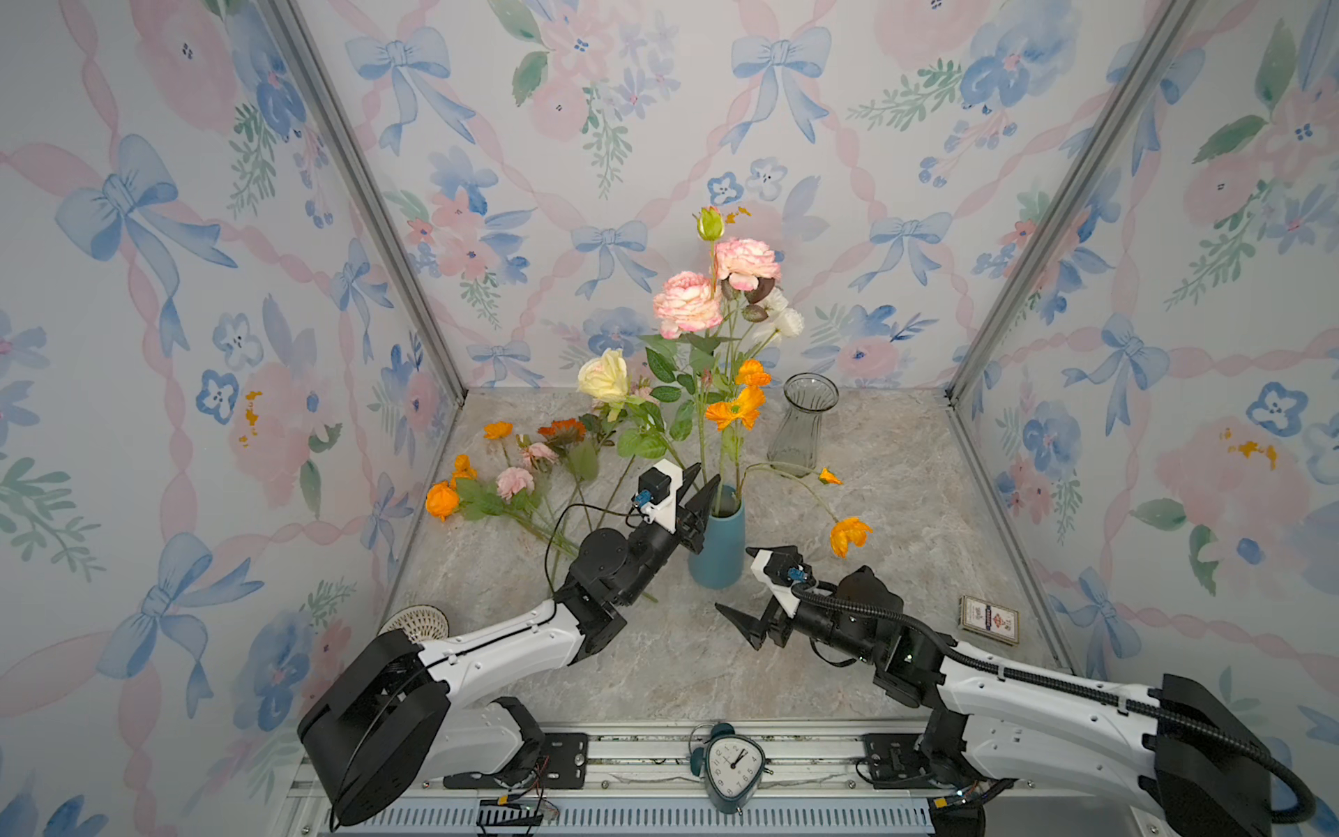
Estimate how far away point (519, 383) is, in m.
1.250
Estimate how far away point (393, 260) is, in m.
0.964
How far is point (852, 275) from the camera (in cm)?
104.3
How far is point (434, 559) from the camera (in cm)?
96.8
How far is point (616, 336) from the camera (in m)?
1.156
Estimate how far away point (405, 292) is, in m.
1.018
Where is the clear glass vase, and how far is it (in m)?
(793, 448), 1.114 m
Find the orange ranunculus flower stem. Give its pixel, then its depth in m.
(462, 492), 1.010 m
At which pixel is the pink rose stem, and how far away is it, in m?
(508, 482), 0.996 m
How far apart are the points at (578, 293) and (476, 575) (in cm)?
58.4
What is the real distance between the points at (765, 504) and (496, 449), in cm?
58.5
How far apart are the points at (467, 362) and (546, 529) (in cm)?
46.6
